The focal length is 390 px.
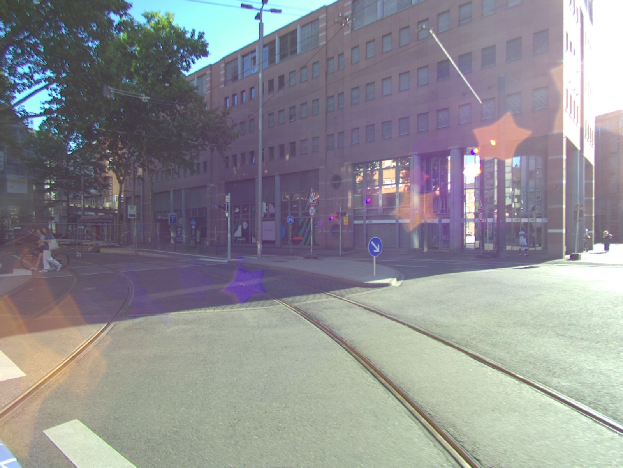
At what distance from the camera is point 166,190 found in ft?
165

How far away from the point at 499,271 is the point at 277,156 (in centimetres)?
2618

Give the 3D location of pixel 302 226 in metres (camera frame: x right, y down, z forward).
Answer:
(-0.88, -0.71, 35.14)

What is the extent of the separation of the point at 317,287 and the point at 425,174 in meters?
21.1

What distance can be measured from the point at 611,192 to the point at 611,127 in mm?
10122

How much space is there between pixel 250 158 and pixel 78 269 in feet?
89.8

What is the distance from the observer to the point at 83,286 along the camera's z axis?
9.63 meters

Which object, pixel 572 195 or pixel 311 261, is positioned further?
pixel 572 195

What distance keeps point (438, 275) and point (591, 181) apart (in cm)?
2862

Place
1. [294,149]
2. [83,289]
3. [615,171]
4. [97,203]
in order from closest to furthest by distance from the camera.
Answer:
[83,289] < [294,149] < [97,203] < [615,171]

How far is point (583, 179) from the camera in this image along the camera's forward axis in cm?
2904

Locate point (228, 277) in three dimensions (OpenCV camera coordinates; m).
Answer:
(-2.59, 1.30, 11.93)

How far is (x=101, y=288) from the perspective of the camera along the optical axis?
942 cm

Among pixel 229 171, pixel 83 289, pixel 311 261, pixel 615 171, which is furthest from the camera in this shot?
pixel 615 171

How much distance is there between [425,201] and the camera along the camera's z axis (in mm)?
28861

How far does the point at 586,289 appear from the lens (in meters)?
9.38

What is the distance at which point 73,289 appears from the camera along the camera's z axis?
9182 millimetres

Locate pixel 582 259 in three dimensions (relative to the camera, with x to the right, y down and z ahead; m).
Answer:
(13.05, 1.20, 19.76)

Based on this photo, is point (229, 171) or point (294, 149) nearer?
point (294, 149)

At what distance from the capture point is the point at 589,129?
3087 cm

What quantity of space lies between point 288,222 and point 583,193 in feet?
74.4

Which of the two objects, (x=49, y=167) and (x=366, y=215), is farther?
(x=49, y=167)

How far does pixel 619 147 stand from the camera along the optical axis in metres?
64.1
